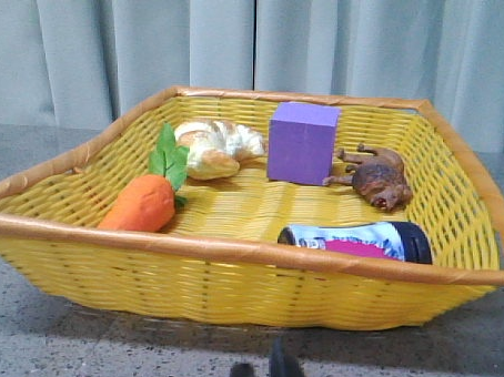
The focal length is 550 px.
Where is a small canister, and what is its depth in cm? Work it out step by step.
Pixel: (399, 241)
Endpoints: (287, 227), (429, 244)
Size in the image = √((429 - 287)² + (244 - 227)²) = 143 px
True size ≈ 7.8 cm
Depth = focal length × true size / size in the image = 550 × 7.8 / 143 = 30.0 cm
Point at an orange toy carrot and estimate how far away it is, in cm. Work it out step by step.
Pixel: (144, 205)
Endpoints: (136, 177), (175, 203)
Size in the image = √((175 - 136)² + (203 - 177)²) = 47 px
True size ≈ 3.5 cm
Depth = focal length × true size / size in the image = 550 × 3.5 / 47 = 41.0 cm
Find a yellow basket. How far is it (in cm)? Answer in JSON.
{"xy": [217, 266], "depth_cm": 25.7}
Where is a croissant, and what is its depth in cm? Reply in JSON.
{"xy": [219, 143], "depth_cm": 50.6}
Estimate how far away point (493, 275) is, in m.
0.244
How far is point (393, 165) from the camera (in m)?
0.487
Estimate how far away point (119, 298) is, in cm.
29.0
